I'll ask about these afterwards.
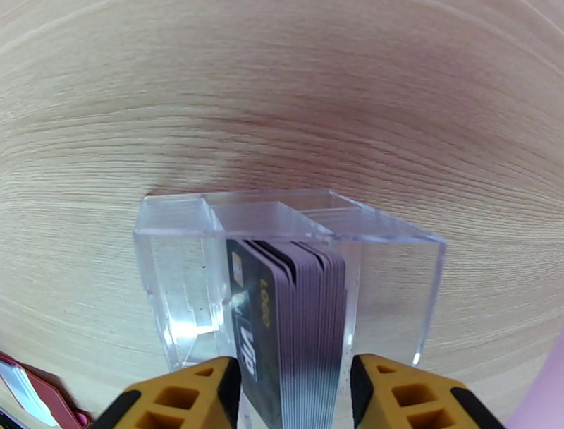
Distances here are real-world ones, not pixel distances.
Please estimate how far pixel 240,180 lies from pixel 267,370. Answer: 8.3 centimetres
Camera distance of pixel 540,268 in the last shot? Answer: 16.4 centimetres
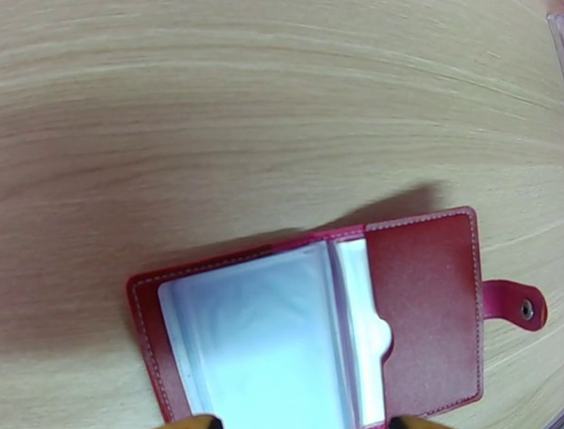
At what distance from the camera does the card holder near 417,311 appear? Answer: 16.7 centimetres
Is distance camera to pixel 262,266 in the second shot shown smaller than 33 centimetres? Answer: Yes
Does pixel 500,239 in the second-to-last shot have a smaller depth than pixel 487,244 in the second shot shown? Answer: Yes
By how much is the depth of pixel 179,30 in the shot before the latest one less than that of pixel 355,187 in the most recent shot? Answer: 6.0 centimetres
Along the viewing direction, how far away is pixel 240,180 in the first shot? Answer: 13.4 centimetres
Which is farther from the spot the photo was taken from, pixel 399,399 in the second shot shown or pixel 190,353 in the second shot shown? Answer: Pixel 399,399 in the second shot shown
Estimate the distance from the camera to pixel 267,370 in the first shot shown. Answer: 9.0 centimetres
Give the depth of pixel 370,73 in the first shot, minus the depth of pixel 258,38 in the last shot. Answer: -3.0 centimetres
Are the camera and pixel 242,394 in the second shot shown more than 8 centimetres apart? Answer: Yes
